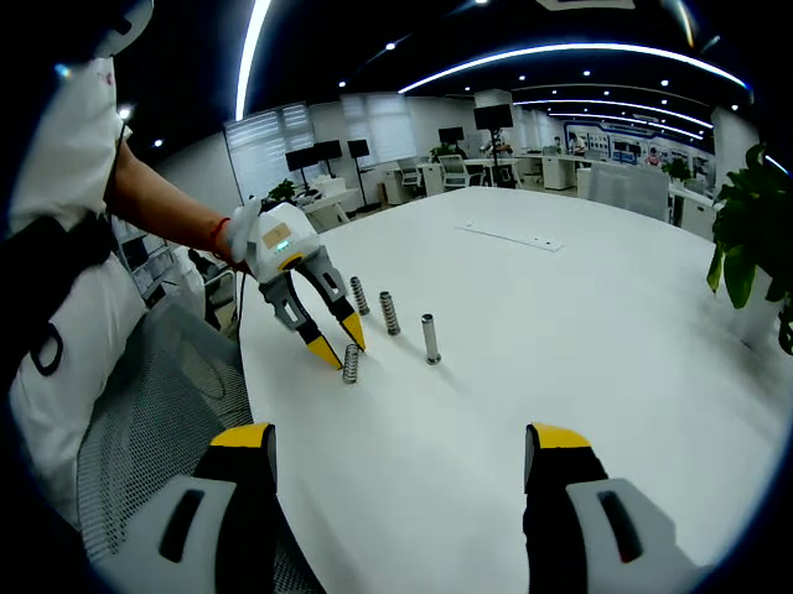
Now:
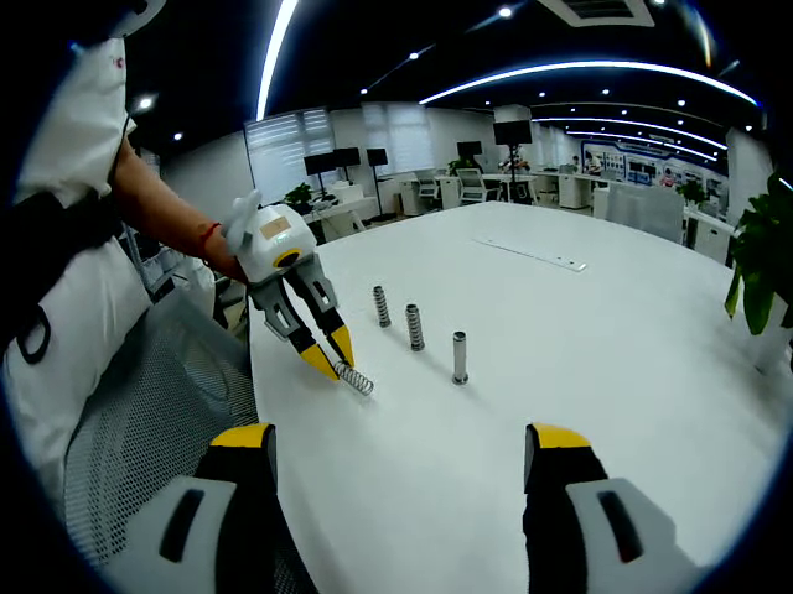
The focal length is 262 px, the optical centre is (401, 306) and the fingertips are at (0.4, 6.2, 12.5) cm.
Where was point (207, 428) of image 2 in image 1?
[205, 428]
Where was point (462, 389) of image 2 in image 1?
[440, 373]
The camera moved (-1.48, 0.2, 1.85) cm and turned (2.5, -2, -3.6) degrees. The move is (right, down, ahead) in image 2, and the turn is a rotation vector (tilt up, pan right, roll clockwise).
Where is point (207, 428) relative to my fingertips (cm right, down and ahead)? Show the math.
Match in image 1: (205, 428)
Lens distortion: too large to triangulate
Depth by eye ≈ 20.8 cm
Right of the camera ≈ -21.7 cm
Down from the camera ≈ 13.7 cm
From the fingertips = (right, down, depth) - fingertips = (-21.7, 13.7, 20.8) - (0.4, 6.2, 12.5) = (-22.1, 7.5, 8.3) cm
Would the fingertips close on that exact spot? no
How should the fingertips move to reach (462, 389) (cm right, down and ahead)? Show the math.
Match in image 1: (440, 373)
Lens distortion: too large to triangulate
Depth by eye ≈ 25.2 cm
Right of the camera ≈ 6.2 cm
Down from the camera ≈ 8.4 cm
From the fingertips = (right, down, depth) - fingertips = (6.2, 8.4, 25.2) - (0.4, 6.2, 12.5) = (5.8, 2.2, 12.7) cm
Would the fingertips close on that exact spot? no
